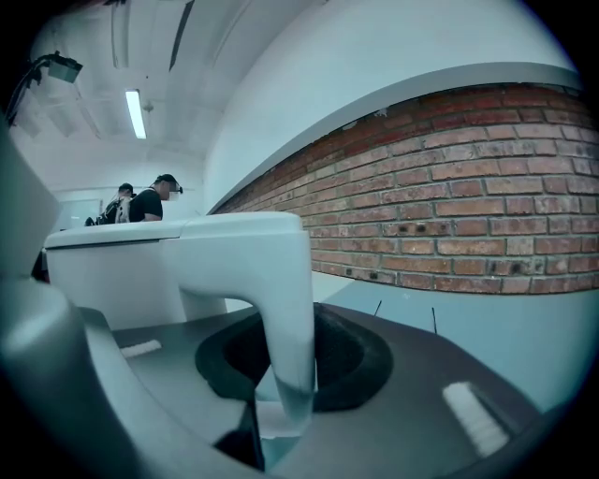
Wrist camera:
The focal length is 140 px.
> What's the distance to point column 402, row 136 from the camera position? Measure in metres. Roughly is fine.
0.38 metres
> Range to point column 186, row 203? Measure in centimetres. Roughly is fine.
283 centimetres
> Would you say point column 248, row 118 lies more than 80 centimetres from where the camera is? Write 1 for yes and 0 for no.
1
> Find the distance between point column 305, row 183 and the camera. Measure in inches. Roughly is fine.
30 inches
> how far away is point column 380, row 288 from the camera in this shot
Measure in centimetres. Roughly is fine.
43 centimetres
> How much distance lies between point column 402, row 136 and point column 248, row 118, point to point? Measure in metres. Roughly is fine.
1.28 metres
